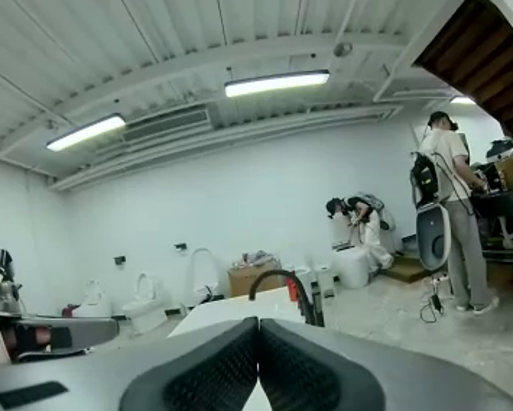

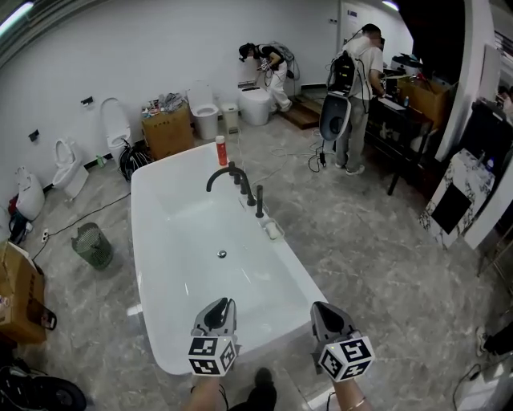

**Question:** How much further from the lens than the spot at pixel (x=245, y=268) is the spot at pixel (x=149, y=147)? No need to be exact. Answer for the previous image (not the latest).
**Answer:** 0.5 metres.

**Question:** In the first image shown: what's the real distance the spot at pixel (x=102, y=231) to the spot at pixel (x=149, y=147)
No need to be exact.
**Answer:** 2.3 metres.

